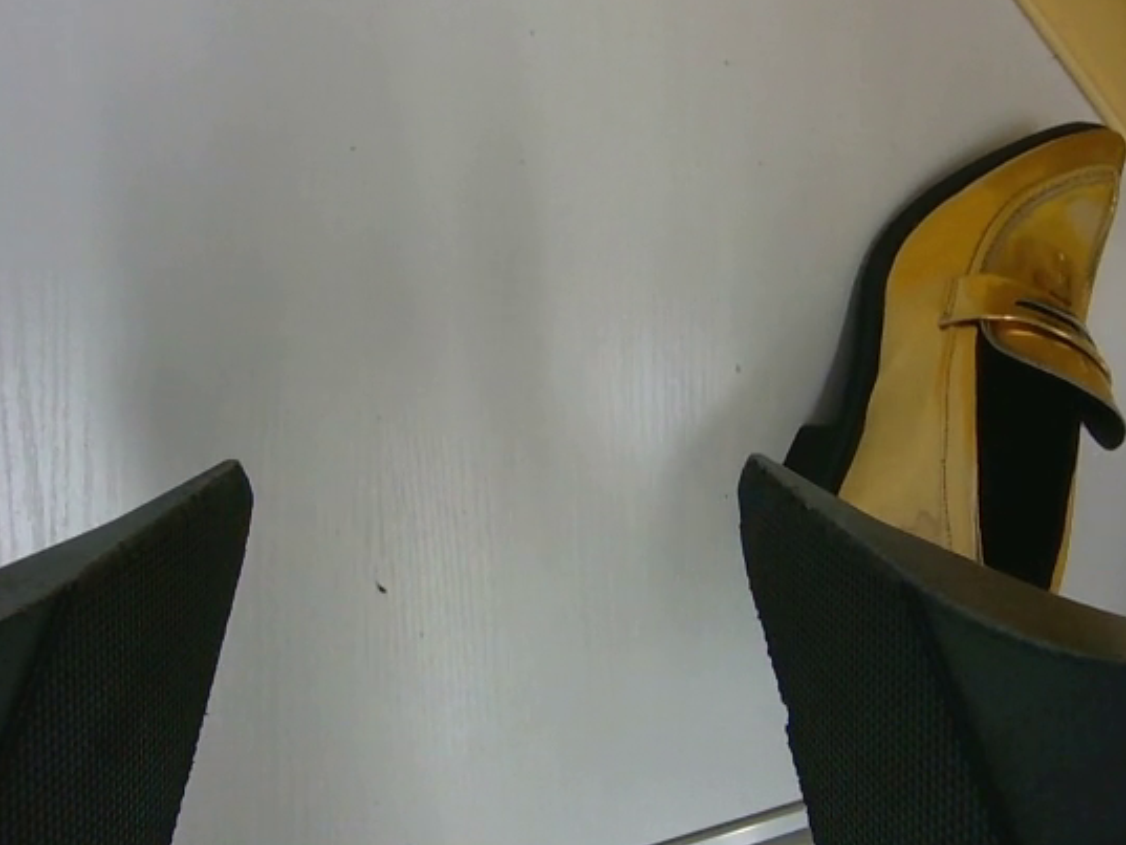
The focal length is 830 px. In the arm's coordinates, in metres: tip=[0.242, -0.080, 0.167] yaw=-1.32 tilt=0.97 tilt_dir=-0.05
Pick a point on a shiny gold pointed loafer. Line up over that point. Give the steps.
Shiny gold pointed loafer: pixel (976, 380)
Going straight down, the gripper lands at: (319, 435)
Gap right in the picture ~ 0.250 m
Gap up in the picture ~ 0.018 m
Picture right, in the arm's axes = (cos(yaw), sin(yaw)) = (cos(-1.32), sin(-1.32)) = (0.248, -0.969)
Picture up, in the arm's axes = (-sin(yaw), cos(yaw)) = (0.969, 0.248)
Move = gap right * picture right + gap up * picture up = 0.250 * (0.248, -0.969) + 0.018 * (0.969, 0.248) = (0.079, -0.238) m
Goal = tip + move = (0.242, -0.080) + (0.079, -0.238) = (0.321, -0.318) m
Distance to move = sqrt(0.079**2 + (-0.238)**2) = 0.251 m
Already lined up (within 0.02 m)? 0.251 >= 0.02, so no
